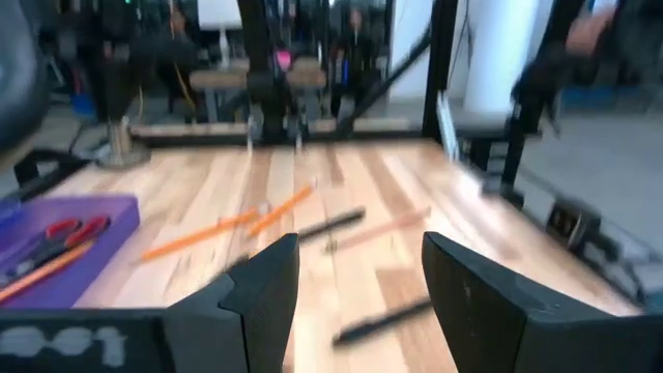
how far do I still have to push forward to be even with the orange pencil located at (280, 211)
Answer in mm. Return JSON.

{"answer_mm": 345}

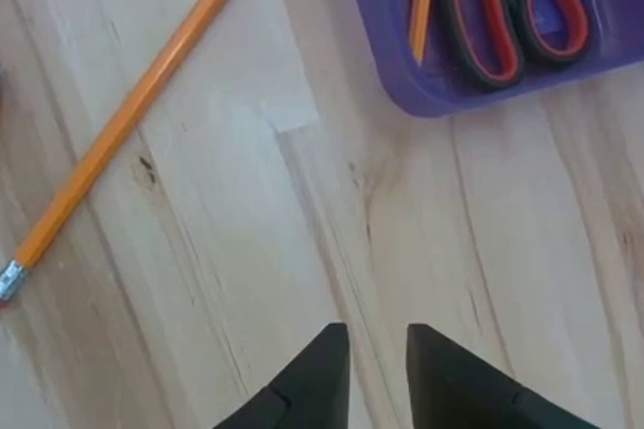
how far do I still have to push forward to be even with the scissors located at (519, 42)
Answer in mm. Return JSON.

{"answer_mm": 149}

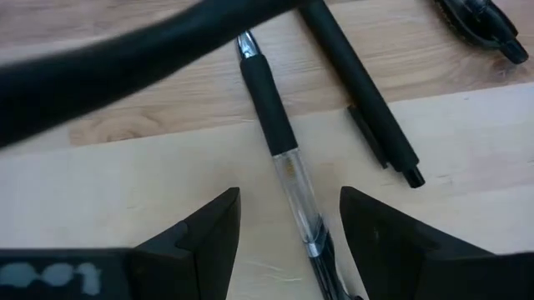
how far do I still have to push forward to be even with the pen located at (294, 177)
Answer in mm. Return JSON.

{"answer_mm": 9}

